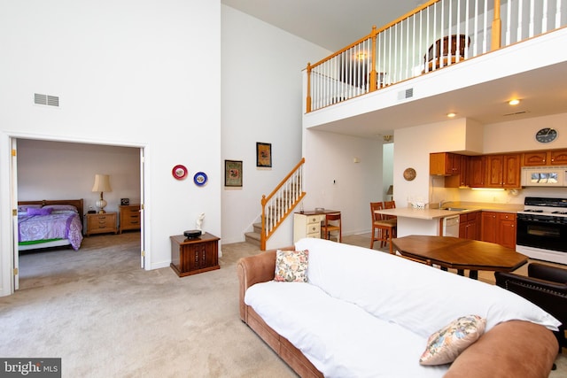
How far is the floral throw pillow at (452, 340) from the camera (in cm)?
133.8
